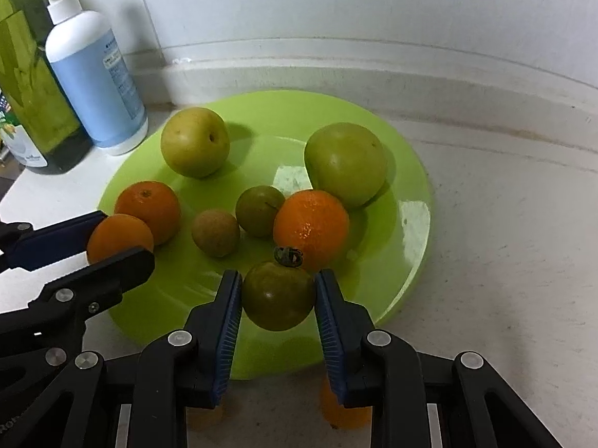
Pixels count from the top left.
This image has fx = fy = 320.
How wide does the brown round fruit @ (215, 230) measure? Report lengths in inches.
1.1

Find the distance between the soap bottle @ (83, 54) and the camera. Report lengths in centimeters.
19.2

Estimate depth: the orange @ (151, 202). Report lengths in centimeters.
17.2

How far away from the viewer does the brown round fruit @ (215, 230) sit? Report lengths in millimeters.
168

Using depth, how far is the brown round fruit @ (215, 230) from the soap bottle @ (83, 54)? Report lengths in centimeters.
17.2

